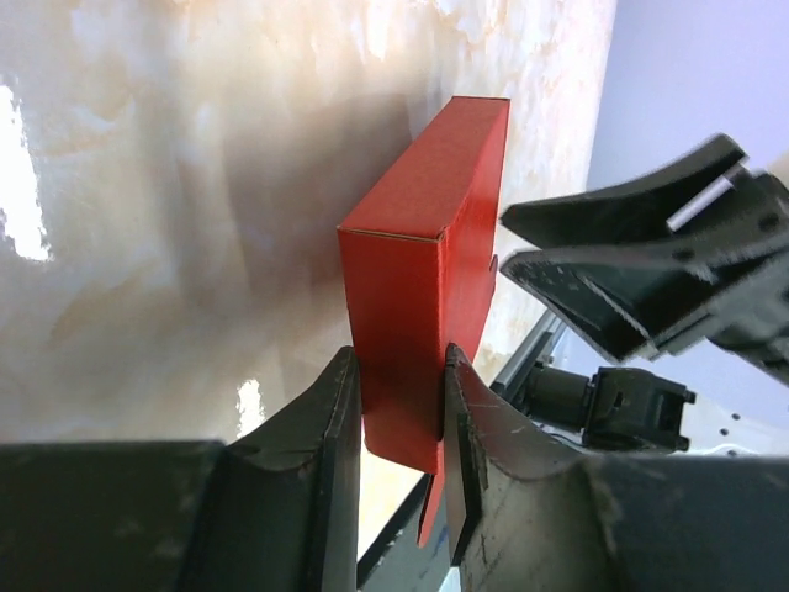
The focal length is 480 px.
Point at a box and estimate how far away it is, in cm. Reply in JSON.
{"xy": [417, 237], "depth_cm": 10.6}
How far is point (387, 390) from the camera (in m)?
0.137
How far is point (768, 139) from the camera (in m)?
0.599
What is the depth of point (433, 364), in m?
0.126
